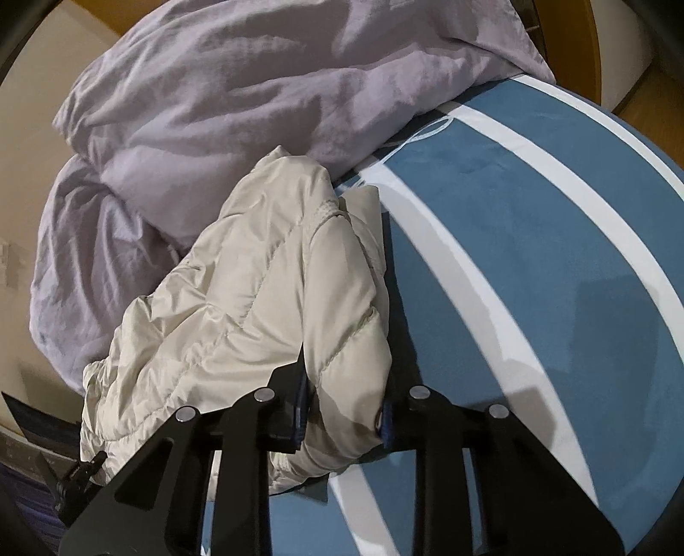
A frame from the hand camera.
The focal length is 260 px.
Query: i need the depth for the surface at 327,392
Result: It's 9.1 centimeters away.
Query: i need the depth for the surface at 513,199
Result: It's 16.8 centimeters away.
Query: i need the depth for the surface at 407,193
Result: It's 22.6 centimeters away.
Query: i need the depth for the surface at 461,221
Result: It's 18.6 centimeters away.
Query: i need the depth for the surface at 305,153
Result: It's 24.6 centimeters away.
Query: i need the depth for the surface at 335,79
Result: It's 20.9 centimeters away.
